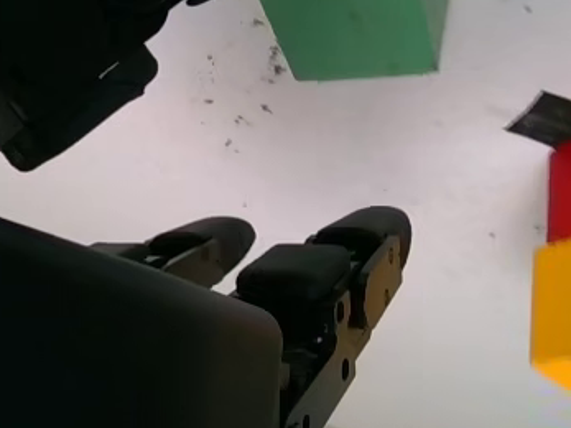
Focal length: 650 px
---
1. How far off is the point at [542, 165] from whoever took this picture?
0.305 metres
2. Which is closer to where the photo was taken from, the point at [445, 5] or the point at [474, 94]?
The point at [445, 5]
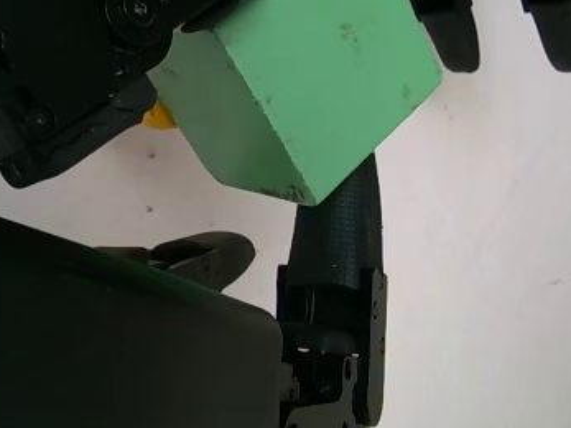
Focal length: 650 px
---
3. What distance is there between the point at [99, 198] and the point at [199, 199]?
0.053 metres
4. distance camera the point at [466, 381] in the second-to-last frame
0.553 metres
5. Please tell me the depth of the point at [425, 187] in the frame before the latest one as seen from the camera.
0.342 metres
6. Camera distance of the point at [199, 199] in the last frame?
0.311 metres
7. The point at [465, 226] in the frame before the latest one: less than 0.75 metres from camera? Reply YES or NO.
YES
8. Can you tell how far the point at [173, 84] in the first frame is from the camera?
0.326 metres
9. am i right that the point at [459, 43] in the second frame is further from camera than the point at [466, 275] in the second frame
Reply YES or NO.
NO
